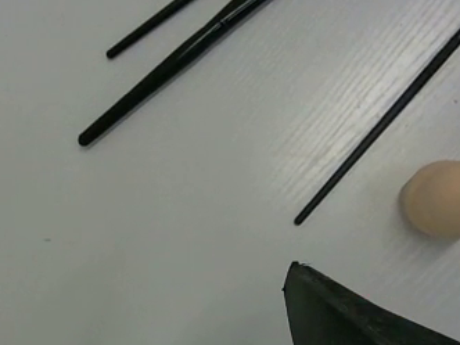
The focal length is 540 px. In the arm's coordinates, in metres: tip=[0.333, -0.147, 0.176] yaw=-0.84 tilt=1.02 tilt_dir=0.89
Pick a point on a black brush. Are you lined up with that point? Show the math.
Black brush: at (211, 32)
Where the gripper would land if lowered straight down: (218, 274)
Gap right in the picture ≈ 0.002 m
Gap up in the picture ≈ 0.139 m
Picture right, in the arm's axes = (cos(yaw), sin(yaw)) = (cos(-0.84), sin(-0.84)) = (0.667, -0.745)
Picture up, in the arm's axes = (-sin(yaw), cos(yaw)) = (0.745, 0.667)
Move = gap right × picture right + gap up × picture up = 0.002 × (0.667, -0.745) + 0.139 × (0.745, 0.667) = (0.105, 0.091) m
Goal = tip + move = (0.333, -0.147) + (0.105, 0.091) = (0.438, -0.056) m
Distance to move = √(0.105² + 0.091²) = 0.139 m
Lined up (within 0.02 m)? 0.139 ≥ 0.02, so no
